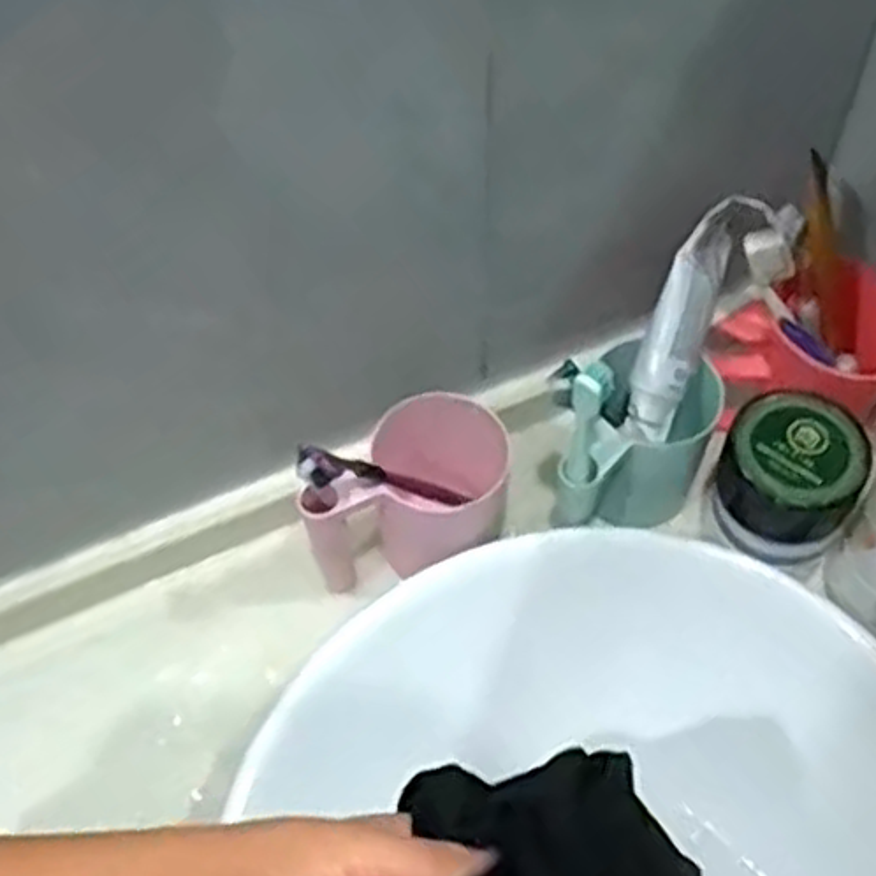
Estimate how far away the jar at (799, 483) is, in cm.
61.5
